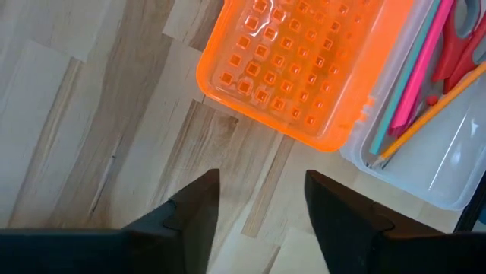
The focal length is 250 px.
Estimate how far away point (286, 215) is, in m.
0.236
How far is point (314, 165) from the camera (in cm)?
23.5
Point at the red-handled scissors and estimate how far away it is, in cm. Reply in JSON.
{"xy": [459, 61], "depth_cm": 23.4}
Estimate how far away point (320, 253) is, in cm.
24.8
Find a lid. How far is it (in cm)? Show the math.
Position in the image: (296, 53)
Opposite edges: (219, 16), (376, 79)
Span in the image = √((376 - 219)² + (79 - 16)²) = 169 px
Real span ≈ 14.0 cm
Distance from the camera = focal length × real span / span in the image = 250 × 14.0 / 169 = 20.7 cm
